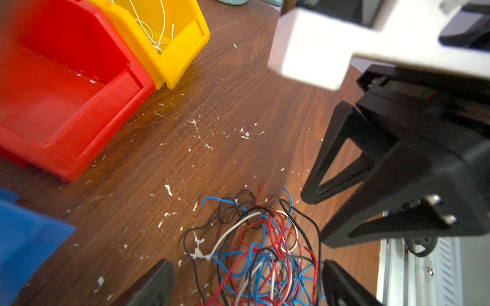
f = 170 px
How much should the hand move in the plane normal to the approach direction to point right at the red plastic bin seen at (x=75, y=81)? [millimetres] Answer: Left by 193 mm / up by 81 mm.
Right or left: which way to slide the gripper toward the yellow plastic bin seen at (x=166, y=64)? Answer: Left.
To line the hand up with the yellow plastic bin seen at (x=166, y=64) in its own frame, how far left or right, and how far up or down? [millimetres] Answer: Left by 87 mm / up by 97 mm.
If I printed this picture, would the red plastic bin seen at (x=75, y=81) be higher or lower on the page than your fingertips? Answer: Higher.
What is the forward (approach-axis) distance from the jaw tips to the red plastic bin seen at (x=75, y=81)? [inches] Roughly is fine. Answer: 6 in.
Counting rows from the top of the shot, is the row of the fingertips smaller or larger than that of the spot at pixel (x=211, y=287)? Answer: Smaller.
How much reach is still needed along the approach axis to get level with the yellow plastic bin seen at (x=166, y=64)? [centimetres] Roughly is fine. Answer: 15 cm.
